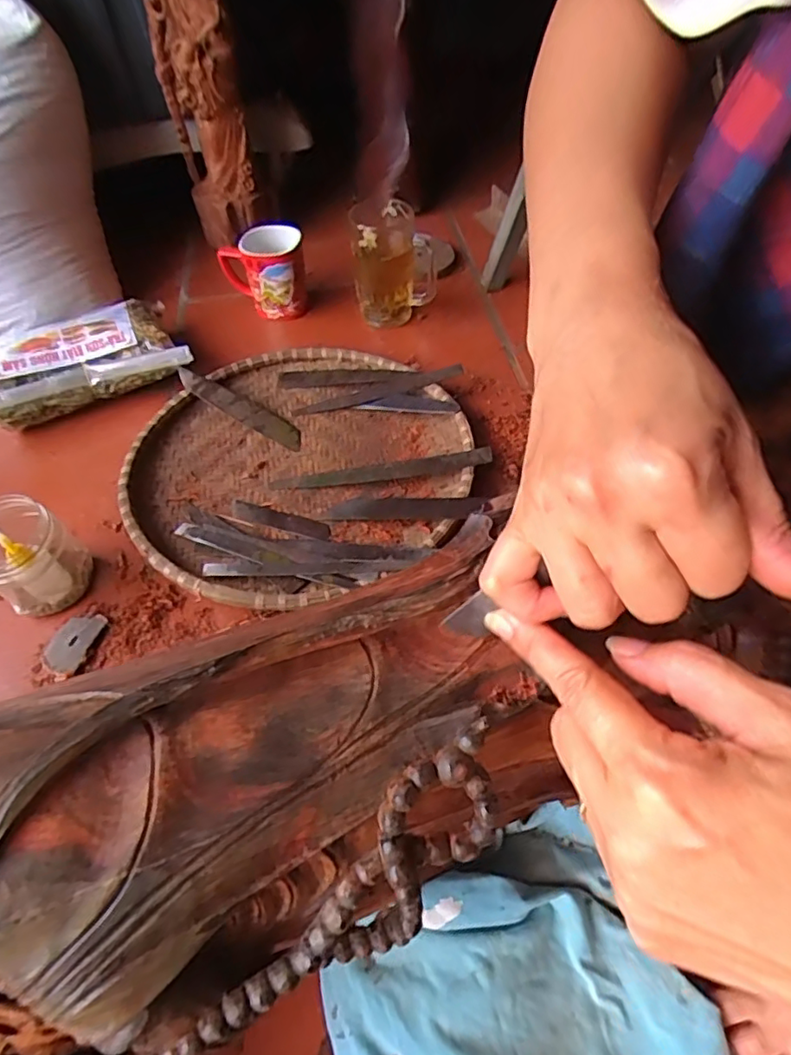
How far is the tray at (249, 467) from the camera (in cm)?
59.3
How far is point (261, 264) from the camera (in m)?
0.715
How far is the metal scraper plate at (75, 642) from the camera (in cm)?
49.2
